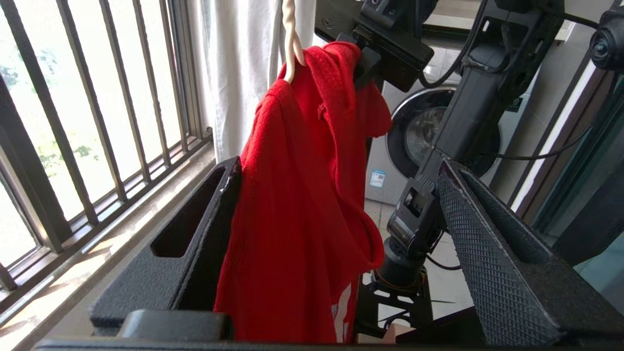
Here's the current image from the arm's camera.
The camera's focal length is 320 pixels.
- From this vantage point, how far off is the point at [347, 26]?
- 31.8 cm
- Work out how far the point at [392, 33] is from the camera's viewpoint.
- 30.9 cm
